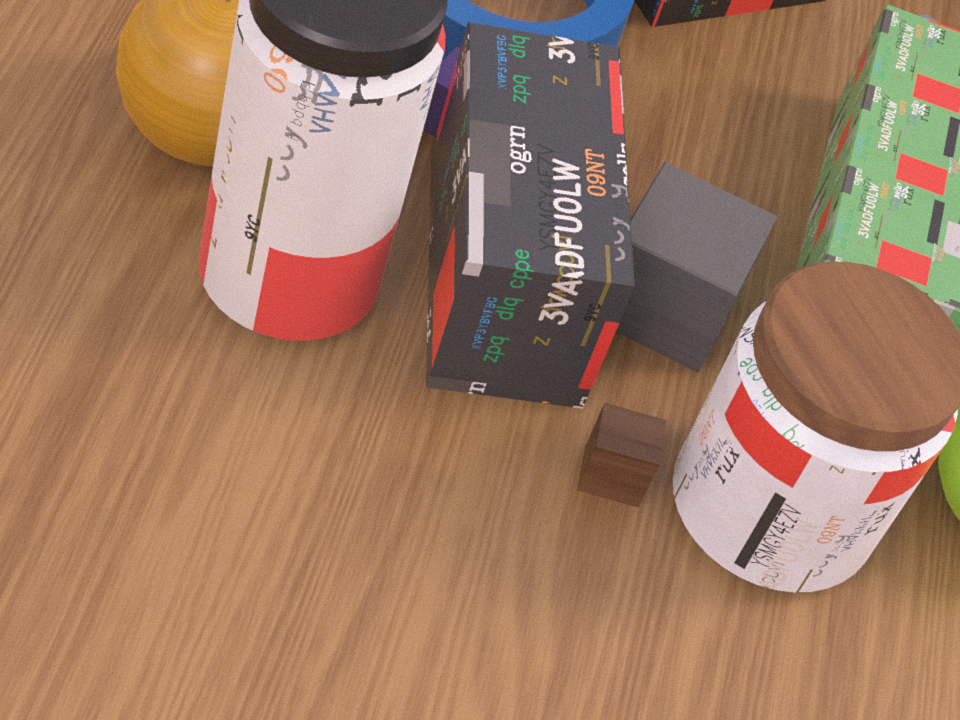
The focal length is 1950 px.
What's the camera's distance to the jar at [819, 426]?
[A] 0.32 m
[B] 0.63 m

[B] 0.63 m

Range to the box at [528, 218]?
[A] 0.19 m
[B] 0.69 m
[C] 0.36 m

[B] 0.69 m

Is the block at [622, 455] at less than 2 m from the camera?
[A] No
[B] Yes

[B] Yes

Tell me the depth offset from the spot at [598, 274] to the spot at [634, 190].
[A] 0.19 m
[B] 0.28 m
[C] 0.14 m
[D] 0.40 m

[C] 0.14 m

